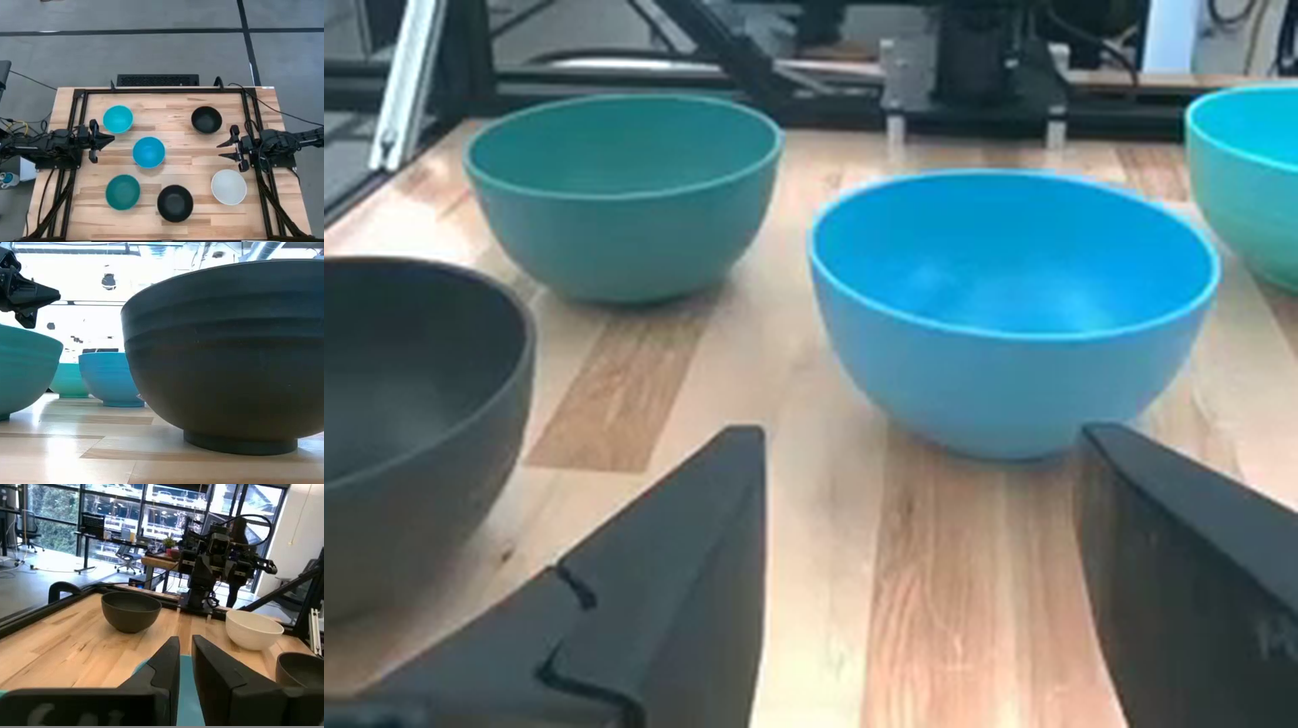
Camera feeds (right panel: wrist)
1. Please report the distance between the lens and the blue bowl at pixel (1013, 304). Use centimetres.
47.8 centimetres.
2. Can the hand, opened 8 centimetres, get around the blue bowl at pixel (1013, 304)? (Y/N)
N.
